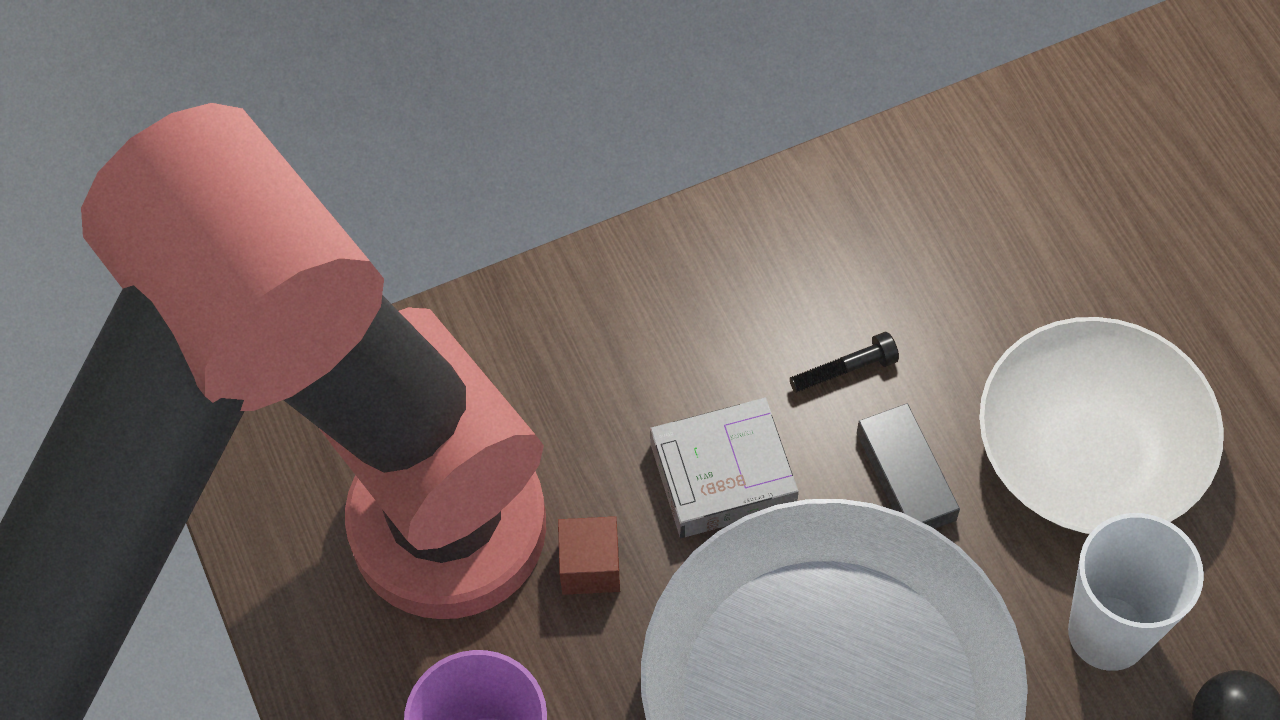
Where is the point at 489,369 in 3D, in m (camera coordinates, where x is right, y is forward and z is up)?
(-0.104, 1.477, -0.007)

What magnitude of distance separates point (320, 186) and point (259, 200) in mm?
1681

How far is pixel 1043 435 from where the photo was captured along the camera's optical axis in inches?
56.80

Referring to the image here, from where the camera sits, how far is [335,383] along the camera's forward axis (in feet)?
3.565

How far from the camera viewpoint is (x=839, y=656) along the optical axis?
137.4 cm

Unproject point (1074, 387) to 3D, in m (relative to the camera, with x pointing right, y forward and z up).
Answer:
(0.297, 1.457, -0.019)

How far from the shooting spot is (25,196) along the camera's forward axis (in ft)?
8.631

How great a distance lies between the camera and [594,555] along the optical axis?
137.2 cm

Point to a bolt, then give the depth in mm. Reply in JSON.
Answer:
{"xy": [849, 362], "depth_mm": 1456}

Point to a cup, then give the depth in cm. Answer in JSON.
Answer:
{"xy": [1132, 587], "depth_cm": 137.0}

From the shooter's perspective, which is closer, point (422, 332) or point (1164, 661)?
point (422, 332)

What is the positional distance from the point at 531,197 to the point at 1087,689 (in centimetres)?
138.4

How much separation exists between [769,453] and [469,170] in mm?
1293

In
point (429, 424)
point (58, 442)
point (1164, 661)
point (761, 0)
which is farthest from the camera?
point (761, 0)

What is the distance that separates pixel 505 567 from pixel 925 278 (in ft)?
1.214

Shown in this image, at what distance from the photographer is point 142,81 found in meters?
2.706

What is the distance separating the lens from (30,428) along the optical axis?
248.6 cm

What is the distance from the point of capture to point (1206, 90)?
5.160 feet

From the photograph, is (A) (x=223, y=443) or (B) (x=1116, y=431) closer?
(A) (x=223, y=443)
